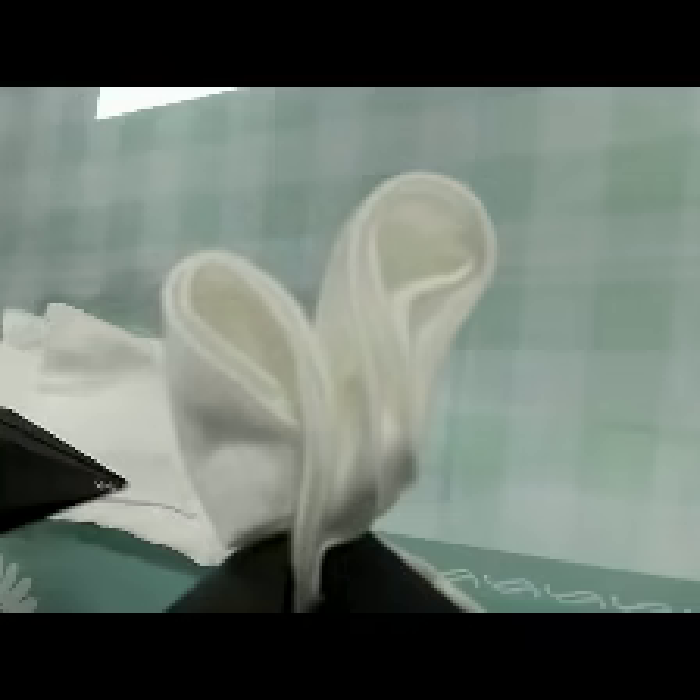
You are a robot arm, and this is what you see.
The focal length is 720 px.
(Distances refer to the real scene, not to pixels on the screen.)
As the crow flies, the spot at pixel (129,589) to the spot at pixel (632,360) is 387 millimetres.
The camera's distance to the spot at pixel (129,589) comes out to 546 millimetres.
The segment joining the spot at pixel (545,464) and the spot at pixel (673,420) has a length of 69 millimetres.
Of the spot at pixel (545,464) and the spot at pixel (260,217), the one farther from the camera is the spot at pixel (260,217).
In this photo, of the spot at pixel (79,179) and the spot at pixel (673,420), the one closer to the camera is the spot at pixel (673,420).
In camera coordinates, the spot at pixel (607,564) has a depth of 383 millimetres.
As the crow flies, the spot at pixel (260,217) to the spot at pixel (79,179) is 209 millimetres.
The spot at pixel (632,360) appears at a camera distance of 384 millimetres.
